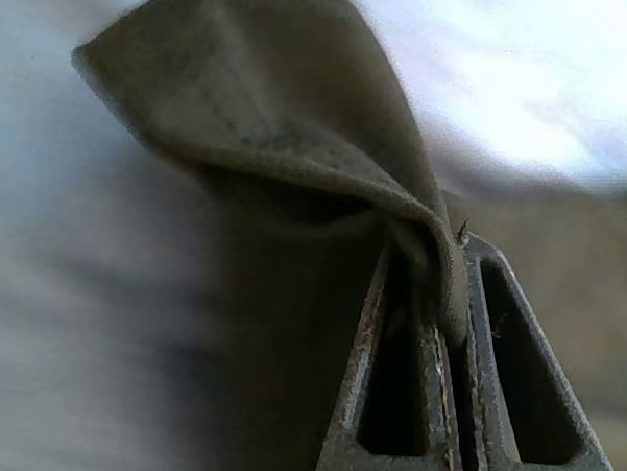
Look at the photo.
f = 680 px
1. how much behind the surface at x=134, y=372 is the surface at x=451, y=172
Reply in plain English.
About 7.7 centimetres.
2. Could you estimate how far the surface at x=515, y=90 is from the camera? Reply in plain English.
Roughly 27.3 centimetres.
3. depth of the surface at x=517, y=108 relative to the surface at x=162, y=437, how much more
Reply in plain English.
Looks like 8.5 centimetres.
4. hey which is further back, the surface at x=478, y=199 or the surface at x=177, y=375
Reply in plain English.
It would be the surface at x=478, y=199.
